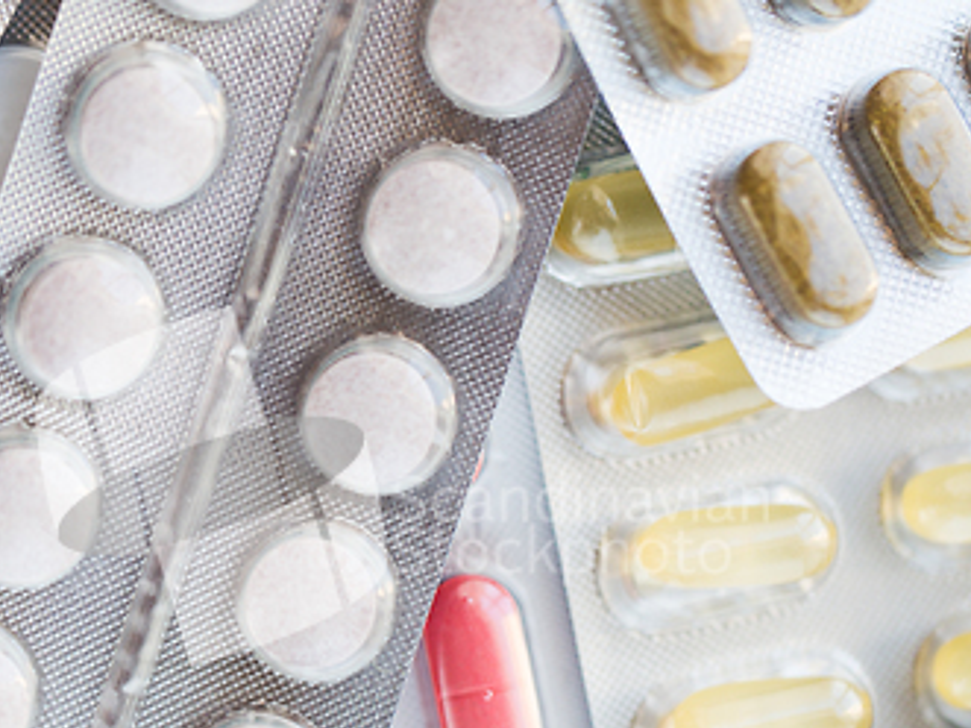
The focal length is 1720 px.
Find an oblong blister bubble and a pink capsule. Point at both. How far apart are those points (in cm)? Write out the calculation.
Oblong blister bubble: at (717, 559), depth ≈ 13.8 cm
Pink capsule: at (485, 694), depth ≈ 13.4 cm
Offset across the image ≈ 2.2 cm
Depth offset = 13.8 − 13.4 = 0.4 cm
Straight-line distance = √(offset across the image² + depth offset²) = √(2.2² + 0.4²) = 2.2 cm
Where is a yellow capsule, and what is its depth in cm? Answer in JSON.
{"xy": [734, 547], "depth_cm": 13.8}
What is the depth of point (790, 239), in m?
0.12
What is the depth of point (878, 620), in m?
0.14
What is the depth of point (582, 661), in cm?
13.9
